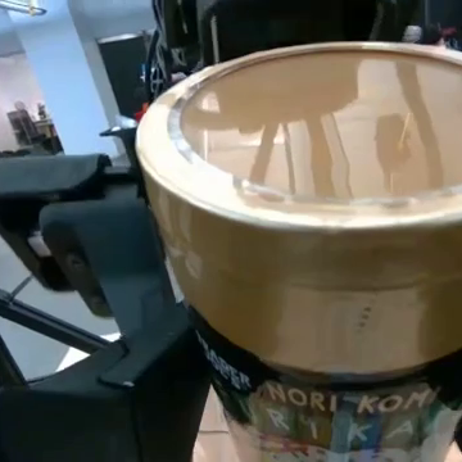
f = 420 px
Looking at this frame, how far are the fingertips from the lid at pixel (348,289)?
5.7 cm.
